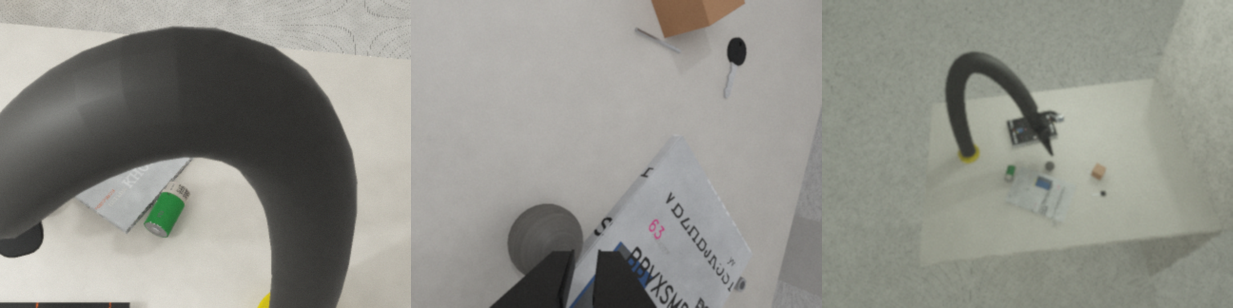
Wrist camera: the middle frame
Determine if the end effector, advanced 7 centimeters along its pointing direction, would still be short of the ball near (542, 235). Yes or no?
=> no
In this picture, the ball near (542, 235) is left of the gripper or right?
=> left
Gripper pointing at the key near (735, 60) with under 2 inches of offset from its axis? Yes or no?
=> no
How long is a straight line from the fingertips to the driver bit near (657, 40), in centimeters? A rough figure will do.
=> 16 centimeters
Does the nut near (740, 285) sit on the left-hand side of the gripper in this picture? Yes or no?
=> no
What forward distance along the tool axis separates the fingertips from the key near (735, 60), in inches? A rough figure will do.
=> 7 inches
